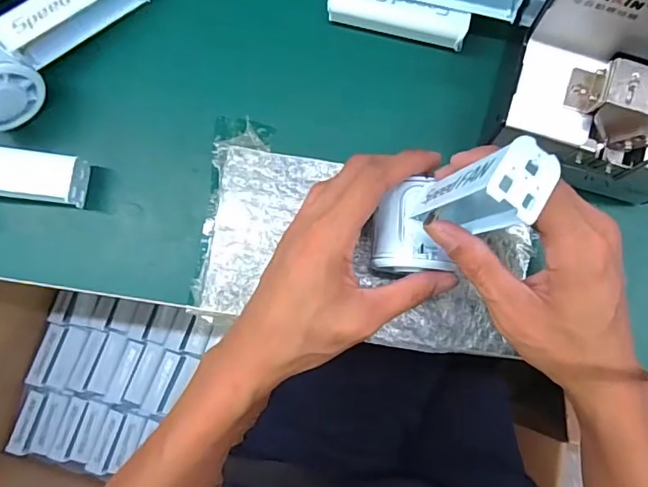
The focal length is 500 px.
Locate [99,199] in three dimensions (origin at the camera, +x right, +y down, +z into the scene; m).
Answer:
(-0.161, -0.032, 0.387)

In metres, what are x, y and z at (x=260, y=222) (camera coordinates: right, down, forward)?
(-0.043, -0.015, 0.361)

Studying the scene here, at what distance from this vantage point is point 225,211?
366 mm

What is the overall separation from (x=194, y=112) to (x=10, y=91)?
4.48 inches

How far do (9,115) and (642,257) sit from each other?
460mm

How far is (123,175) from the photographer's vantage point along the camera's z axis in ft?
1.26

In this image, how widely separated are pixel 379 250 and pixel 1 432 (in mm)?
856

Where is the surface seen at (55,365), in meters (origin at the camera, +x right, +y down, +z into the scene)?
(-0.450, 0.208, 0.917)

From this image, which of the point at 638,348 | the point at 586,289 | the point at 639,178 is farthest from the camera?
the point at 638,348

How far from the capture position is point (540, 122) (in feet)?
0.91

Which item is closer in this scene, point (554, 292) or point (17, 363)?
point (554, 292)

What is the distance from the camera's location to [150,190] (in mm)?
379

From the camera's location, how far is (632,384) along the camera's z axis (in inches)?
10.07

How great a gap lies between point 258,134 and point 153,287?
13.3 cm

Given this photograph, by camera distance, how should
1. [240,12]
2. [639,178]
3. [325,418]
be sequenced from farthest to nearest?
[325,418] → [240,12] → [639,178]

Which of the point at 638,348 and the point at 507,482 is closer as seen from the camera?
the point at 638,348

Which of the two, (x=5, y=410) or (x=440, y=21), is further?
(x=5, y=410)

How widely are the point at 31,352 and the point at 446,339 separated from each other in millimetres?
817

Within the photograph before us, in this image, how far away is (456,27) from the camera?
0.34 metres

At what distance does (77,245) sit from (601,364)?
14.28 inches

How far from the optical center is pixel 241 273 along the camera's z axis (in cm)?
36.1

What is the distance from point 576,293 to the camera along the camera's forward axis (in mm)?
226

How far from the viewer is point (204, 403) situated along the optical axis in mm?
302
